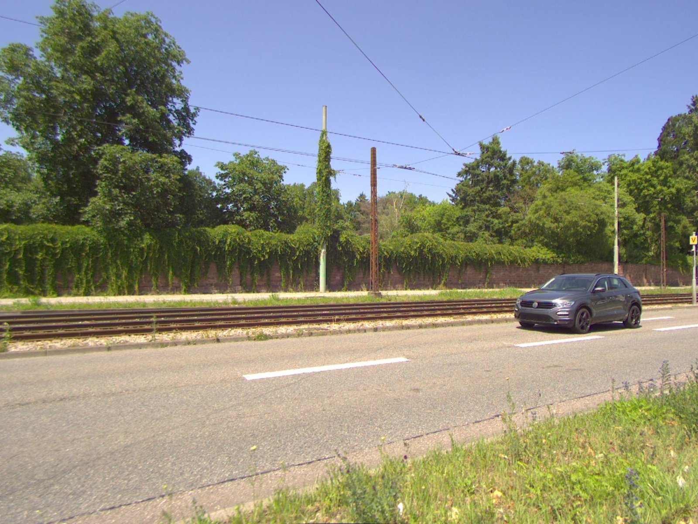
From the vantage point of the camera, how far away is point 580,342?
9037mm

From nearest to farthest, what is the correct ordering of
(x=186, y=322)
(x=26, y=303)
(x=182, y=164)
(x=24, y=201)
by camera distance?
(x=186, y=322) → (x=26, y=303) → (x=24, y=201) → (x=182, y=164)

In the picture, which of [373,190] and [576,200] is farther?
[576,200]

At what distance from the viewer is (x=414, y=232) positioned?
29293 mm

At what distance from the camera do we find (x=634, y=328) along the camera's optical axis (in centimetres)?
1142

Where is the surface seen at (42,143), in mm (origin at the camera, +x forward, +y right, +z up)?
(22086, -15813, 5888)

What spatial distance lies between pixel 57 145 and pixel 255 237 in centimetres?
1032

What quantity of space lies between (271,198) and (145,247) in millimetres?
9954

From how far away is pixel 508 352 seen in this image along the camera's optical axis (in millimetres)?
7925

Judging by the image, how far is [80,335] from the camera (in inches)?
364

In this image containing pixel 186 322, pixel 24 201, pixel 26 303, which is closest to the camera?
pixel 186 322

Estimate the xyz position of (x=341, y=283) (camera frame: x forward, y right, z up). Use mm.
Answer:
(25798, -441, -1230)

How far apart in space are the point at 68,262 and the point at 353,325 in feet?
47.2

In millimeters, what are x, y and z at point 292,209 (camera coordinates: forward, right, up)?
(27242, -3575, 3190)

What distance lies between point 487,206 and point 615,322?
4497 centimetres

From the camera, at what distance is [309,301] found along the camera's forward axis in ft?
56.8

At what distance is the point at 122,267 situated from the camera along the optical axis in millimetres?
19448

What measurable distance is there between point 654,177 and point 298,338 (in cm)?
4922

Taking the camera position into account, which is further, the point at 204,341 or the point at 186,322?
the point at 186,322

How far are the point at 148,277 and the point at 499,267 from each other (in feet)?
83.1

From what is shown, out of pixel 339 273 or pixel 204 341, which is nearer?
pixel 204 341

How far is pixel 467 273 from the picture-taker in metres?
31.9

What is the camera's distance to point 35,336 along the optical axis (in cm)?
897
